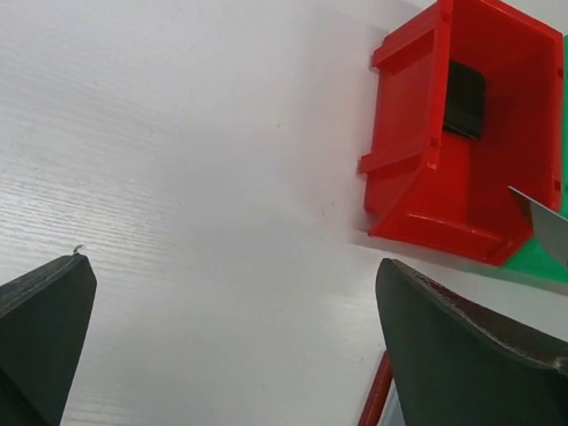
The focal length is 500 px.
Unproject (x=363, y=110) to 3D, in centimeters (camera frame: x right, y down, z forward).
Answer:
(6.1, -7.9, 39.5)

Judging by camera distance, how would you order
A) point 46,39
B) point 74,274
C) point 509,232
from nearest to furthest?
1. point 74,274
2. point 46,39
3. point 509,232

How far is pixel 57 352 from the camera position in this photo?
4.68 inches

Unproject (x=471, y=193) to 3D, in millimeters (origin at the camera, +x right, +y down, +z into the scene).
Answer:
(153, -16, 423)

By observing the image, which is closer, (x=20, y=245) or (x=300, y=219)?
(x=20, y=245)

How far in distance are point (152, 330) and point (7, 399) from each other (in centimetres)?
21.0

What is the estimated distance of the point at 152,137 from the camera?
0.316 m

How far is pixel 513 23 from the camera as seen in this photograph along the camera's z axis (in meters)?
0.371

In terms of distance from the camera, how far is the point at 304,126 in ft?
1.210

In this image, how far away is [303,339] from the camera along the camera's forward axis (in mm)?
346

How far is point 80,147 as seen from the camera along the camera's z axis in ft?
0.967

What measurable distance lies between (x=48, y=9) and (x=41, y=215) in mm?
128

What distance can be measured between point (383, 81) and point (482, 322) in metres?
0.329

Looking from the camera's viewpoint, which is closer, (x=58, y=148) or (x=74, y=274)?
(x=74, y=274)

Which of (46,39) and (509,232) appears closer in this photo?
(46,39)

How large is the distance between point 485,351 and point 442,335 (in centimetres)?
1.7

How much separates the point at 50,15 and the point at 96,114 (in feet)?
0.218

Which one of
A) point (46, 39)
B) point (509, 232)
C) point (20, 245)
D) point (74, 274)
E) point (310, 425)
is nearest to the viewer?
point (74, 274)

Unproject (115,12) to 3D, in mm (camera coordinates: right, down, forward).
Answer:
(-109, -130, 315)

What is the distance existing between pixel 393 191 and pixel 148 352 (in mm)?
190

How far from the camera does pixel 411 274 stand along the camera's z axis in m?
0.124

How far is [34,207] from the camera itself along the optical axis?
279mm

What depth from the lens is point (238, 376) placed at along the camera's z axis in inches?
12.65
